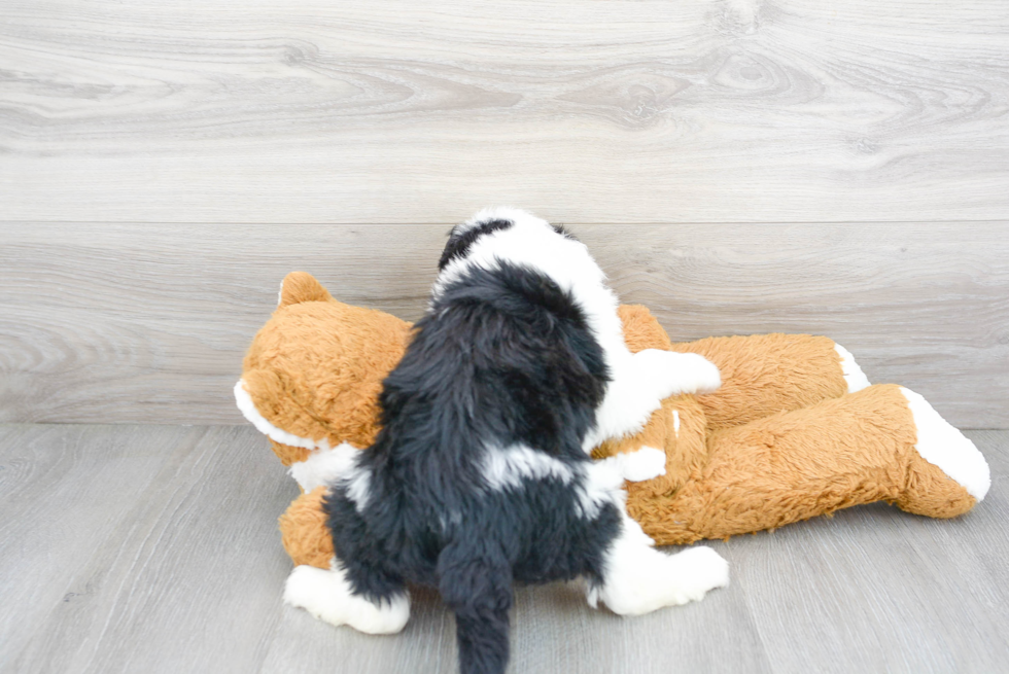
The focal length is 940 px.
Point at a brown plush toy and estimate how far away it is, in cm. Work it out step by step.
Position in the image: (672, 462)
Edge pixels: (235, 390), (986, 467)
Size in the image = √((986 − 235)² + (467 − 390)²) = 755 px
Physical size ≈ 57.0 cm
Depth = focal length × physical size / size in the image = 940 × 57.0 / 755 = 71.0 cm
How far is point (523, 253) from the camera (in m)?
0.65
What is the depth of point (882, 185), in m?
0.80
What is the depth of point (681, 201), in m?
0.80
